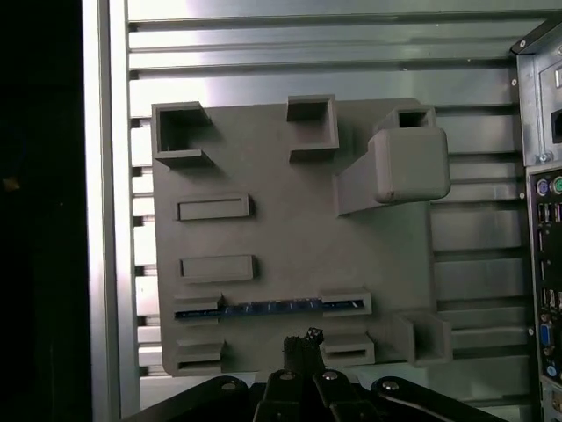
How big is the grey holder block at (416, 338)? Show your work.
True size ≈ 4.1 cm
Edge pixels: (392, 340), (450, 337)
Size in the image = √((450 - 392)² + (340 - 337)²) = 58 px
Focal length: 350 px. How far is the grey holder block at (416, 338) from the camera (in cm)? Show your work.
Depth = focal length × true size / size in the image = 350 × 4.1 / 58 = 24.7 cm
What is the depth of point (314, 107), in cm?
24.7
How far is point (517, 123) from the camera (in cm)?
28.4
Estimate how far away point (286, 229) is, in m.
0.272
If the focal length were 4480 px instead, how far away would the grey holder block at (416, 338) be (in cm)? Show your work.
Depth = focal length × true size / size in the image = 4480 × 4.1 / 58 = 316.7 cm
